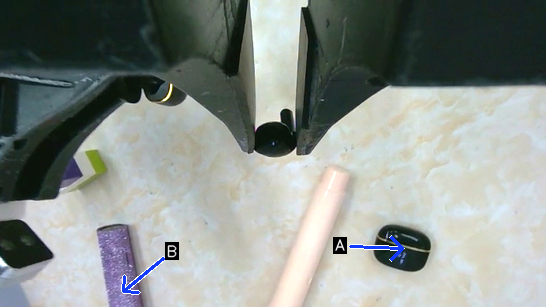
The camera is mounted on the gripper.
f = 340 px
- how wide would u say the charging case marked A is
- 0.053 metres
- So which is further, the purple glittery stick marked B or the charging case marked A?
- The purple glittery stick
